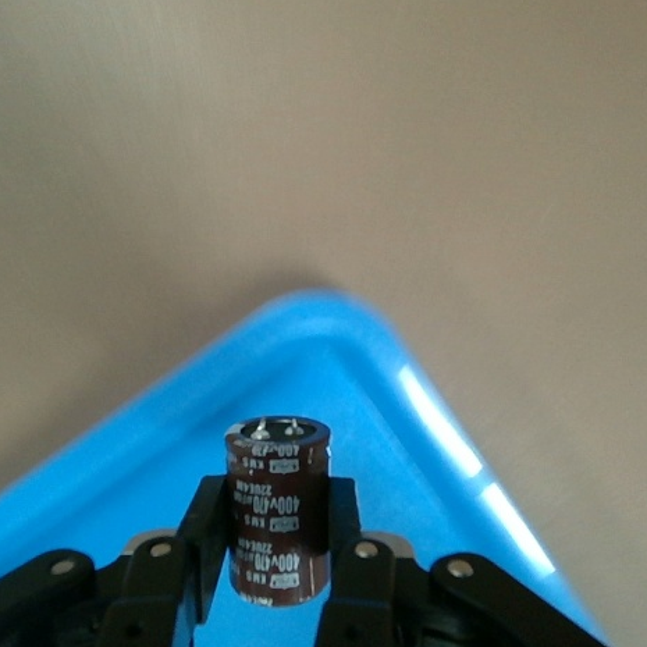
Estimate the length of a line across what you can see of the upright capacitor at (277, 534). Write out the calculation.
True size ≈ 5.0 cm
Edge pixels: (277, 416), (277, 605)
Size in the image = 605 − 416 = 189 px
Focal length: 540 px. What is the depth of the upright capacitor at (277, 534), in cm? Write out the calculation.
Distance = focal length × true size ÷ size in the image = 540 × 5.0 ÷ 189 = 14.3 cm
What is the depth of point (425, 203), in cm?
22.9
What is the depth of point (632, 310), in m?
0.238
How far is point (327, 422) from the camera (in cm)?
23.1
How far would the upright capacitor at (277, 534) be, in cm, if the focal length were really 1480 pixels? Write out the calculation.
Distance = focal length × true size ÷ size in the image = 1480 × 5.0 ÷ 189 = 39.2 cm
